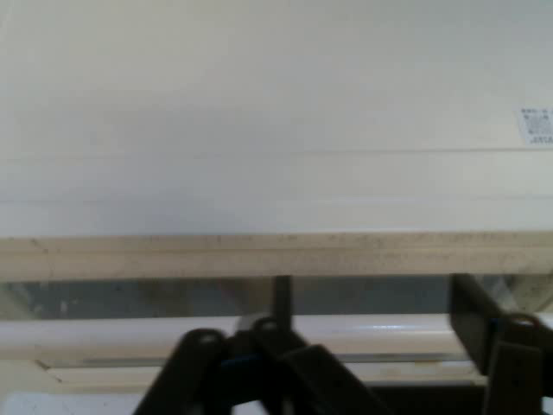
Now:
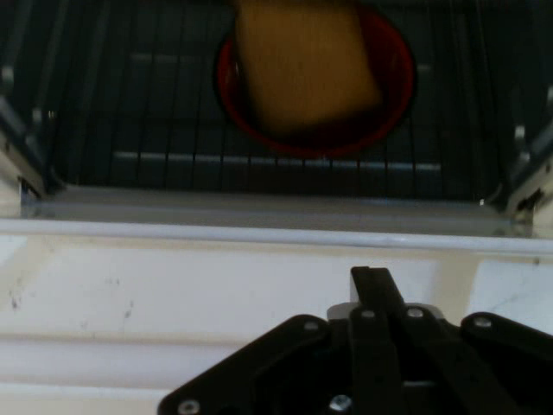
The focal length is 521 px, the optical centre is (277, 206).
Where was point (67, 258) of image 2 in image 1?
out of view
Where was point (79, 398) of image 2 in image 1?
out of view
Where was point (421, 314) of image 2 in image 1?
on the gripper
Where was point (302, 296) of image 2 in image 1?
out of view
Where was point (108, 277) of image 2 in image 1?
out of view
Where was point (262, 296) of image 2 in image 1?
out of view
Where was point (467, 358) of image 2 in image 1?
on the gripper
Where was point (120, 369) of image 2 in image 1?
out of view
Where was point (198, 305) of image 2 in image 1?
out of view
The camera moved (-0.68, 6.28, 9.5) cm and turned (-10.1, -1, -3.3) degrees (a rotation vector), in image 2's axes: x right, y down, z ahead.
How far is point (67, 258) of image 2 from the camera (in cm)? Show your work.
Same point in image 1: out of view, so can't triangulate
Estimated depth: about 44.6 cm
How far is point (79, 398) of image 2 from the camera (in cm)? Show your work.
Same point in image 1: out of view, so can't triangulate
Estimated depth: about 40.4 cm
